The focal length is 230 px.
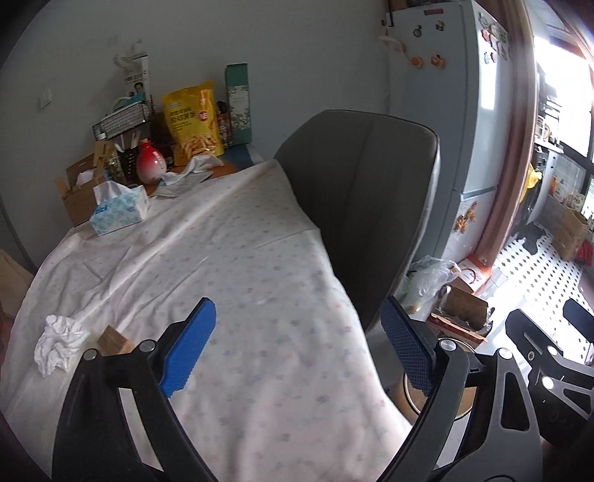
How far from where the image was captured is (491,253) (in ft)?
3.315

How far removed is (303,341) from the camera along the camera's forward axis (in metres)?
0.213

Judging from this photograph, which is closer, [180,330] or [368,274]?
[180,330]

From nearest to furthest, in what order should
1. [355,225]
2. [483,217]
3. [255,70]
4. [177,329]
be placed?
[177,329], [355,225], [255,70], [483,217]

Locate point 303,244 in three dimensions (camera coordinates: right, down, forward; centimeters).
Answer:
(0.9, 1.0, 33.5)

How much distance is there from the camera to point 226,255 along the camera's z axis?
326 millimetres

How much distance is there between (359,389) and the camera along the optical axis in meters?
0.166

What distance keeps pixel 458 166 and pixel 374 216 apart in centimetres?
63.3

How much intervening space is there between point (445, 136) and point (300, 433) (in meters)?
1.058

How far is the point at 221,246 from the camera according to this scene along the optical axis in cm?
34.5

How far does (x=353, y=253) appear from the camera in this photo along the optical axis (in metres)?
0.540

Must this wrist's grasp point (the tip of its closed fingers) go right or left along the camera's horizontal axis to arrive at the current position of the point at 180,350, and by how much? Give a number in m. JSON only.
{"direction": "left", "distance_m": 0.044}

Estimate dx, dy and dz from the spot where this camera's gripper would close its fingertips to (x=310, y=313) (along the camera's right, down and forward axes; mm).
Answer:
(15, 48, 110)

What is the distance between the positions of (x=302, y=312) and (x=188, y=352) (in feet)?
0.582

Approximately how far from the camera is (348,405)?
155 mm

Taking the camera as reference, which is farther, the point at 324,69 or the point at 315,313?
the point at 324,69

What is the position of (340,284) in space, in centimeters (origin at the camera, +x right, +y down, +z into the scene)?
(5.7, 6.0, 28.9)

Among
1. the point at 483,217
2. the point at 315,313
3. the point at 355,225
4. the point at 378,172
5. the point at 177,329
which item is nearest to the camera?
the point at 177,329

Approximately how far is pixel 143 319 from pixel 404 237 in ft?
1.344

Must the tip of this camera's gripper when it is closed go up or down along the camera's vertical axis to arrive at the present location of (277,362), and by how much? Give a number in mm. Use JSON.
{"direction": "down", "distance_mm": 85}

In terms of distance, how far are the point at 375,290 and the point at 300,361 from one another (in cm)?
28.0

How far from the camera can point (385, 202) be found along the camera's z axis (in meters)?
0.419

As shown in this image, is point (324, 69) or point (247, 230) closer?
point (247, 230)

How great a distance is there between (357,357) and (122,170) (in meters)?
0.974

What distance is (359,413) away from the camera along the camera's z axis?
0.147m

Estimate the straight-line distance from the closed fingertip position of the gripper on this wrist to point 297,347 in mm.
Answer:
106

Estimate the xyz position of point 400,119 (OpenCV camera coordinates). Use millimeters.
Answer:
(231, -262, 420)
